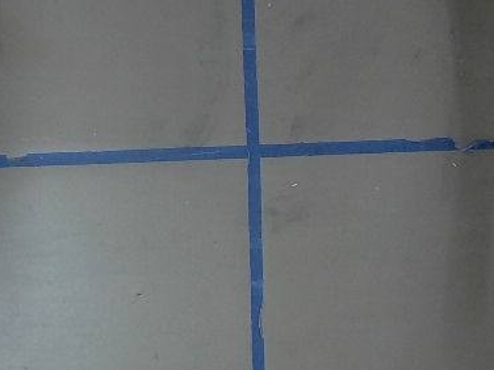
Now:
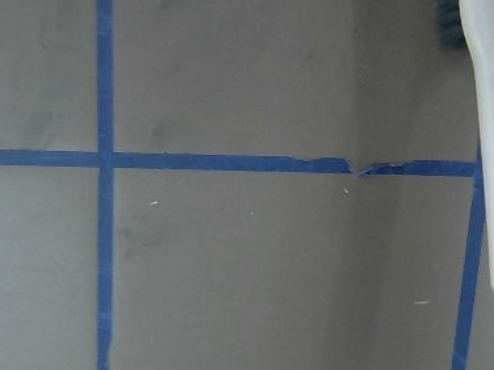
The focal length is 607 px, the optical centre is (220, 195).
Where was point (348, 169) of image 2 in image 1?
[455, 147]
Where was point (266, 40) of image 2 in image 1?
[380, 45]
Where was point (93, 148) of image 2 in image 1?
[243, 143]
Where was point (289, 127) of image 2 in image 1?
[403, 115]
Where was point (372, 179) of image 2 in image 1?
[475, 153]
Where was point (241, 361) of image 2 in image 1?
[372, 318]
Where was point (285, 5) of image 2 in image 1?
[395, 17]
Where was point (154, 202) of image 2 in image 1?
[294, 184]
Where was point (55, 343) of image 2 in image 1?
[214, 311]
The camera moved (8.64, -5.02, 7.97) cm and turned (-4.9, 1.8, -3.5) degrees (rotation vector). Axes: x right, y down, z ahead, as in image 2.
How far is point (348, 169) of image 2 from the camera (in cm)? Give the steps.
In image 1: (455, 147)
Lens distortion: small
Without the rotation = (455, 147) rotated by (4.9, -1.8, 3.5) degrees = (439, 109)
Shift in x = 439 − 348 = 91 px
Pixels from centre = 439 − 220 = 219 px
Depth = (focal length × move right − pixels from centre × move ahead) ÷ shift = (607 × 8.64 − 219 × 7.97) ÷ 91 = (5244.48 − 1745.43) ÷ 91 = 3499.05 ÷ 91 = 38.5 cm
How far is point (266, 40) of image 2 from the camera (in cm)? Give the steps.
In image 1: (380, 45)
Lens distortion: small
Without the rotation = (380, 45) rotated by (4.9, -1.8, 3.5) degrees = (374, 0)
Shift in x = 374 − 266 = 108 px
Pixels from centre = 374 − 220 = 154 px
Depth = (focal length × move right − pixels from centre × move ahead) ÷ shift = (607 × 8.64 − 154 × 7.97) ÷ 108 = (5244.48 − 1227.38) ÷ 108 = 4017.1 ÷ 108 = 37.2 cm
